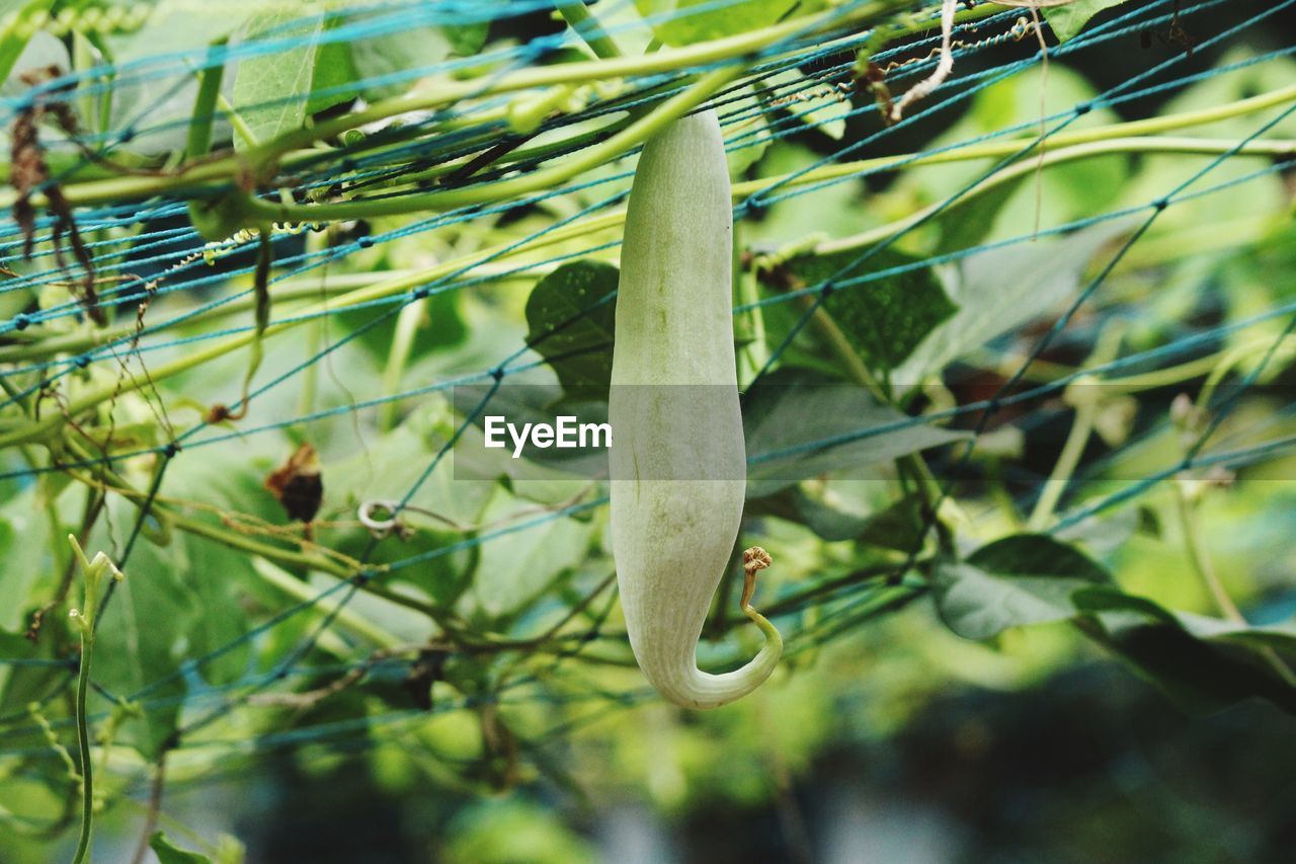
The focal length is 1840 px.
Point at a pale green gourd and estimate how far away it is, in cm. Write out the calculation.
Location: (681, 418)
Edges: (676, 123), (687, 703)
Apparent span = √((687 − 676)² + (703 − 123)²) = 580 px
True span ≈ 21.5 cm
Distance = focal length × true span ÷ apparent span = 1840 × 21.5 ÷ 580 = 68.2 cm
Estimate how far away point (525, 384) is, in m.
0.940
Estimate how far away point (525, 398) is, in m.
0.939
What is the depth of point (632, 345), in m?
0.682
